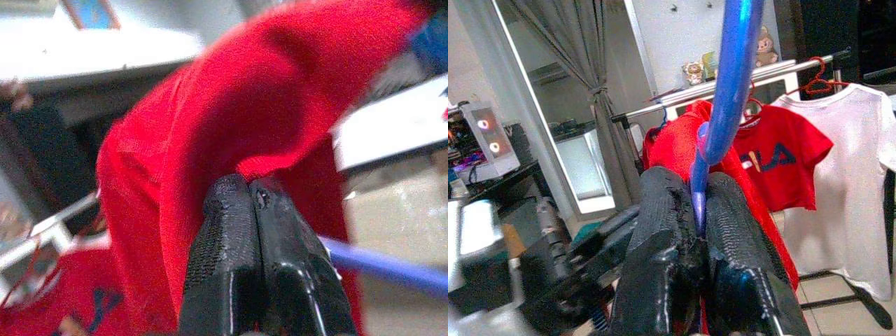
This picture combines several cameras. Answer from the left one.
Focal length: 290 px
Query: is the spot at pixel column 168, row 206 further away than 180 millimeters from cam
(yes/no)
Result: no
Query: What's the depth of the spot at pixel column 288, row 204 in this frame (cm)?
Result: That's 7.2 centimeters.
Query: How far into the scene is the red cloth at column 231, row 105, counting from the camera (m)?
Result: Depth: 0.086 meters.
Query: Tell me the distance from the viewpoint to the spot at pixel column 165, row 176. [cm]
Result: Maybe 9.0 centimeters.
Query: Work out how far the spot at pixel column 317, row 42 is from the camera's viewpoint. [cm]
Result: The spot at pixel column 317, row 42 sits about 8.1 centimeters away.
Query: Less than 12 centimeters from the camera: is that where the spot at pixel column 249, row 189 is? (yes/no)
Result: yes
